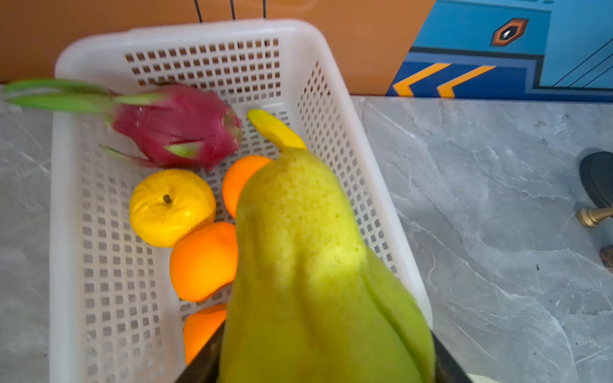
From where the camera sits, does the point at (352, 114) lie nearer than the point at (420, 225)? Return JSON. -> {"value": true}
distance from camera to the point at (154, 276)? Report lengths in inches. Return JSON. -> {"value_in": 11.3}
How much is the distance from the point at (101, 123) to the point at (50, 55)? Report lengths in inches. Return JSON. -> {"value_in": 6.2}
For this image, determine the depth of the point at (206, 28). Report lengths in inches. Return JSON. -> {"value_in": 11.3}
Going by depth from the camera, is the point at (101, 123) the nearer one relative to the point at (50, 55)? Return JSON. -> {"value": true}
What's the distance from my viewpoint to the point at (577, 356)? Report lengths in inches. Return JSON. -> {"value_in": 12.6}
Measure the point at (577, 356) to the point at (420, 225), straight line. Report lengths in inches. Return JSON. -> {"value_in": 9.6}
